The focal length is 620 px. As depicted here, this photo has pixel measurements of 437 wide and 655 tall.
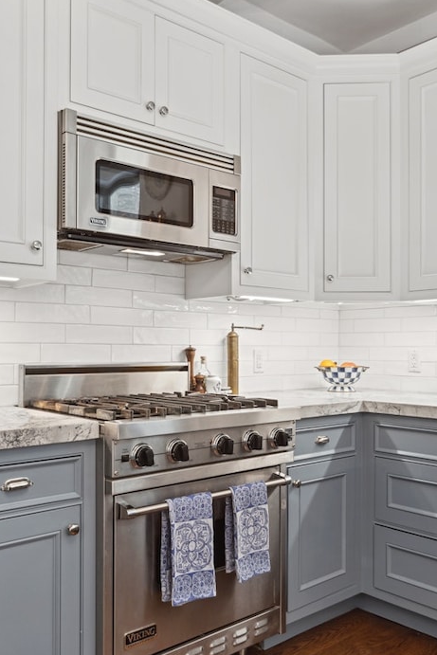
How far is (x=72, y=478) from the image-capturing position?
6.10 feet

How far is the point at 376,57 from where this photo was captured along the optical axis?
10.0ft

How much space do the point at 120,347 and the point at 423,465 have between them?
136 cm

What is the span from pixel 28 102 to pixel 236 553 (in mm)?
1680

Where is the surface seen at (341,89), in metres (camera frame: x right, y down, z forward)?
(0.61, -1.18, 3.10)

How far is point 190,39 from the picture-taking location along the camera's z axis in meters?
2.54

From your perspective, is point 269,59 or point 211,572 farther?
point 269,59

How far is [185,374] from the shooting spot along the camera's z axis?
2.87 metres

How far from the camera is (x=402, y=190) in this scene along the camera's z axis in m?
3.04

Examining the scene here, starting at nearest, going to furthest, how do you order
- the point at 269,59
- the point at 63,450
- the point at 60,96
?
1. the point at 63,450
2. the point at 60,96
3. the point at 269,59

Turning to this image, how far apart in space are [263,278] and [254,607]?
4.46 feet

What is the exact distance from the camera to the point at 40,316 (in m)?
2.45

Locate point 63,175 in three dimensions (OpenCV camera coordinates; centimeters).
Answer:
(-53, -52, 215)

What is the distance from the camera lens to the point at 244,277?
2.72m

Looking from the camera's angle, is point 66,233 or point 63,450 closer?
point 63,450

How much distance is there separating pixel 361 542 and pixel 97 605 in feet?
4.35

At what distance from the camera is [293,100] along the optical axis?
9.74ft

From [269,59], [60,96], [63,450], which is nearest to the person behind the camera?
[63,450]

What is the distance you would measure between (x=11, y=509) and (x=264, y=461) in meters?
0.95

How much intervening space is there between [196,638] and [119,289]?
1400mm

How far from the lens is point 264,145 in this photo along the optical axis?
111 inches

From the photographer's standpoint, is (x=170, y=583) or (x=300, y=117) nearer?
(x=170, y=583)

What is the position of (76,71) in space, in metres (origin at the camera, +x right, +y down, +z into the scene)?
(-0.50, -0.89, 2.21)
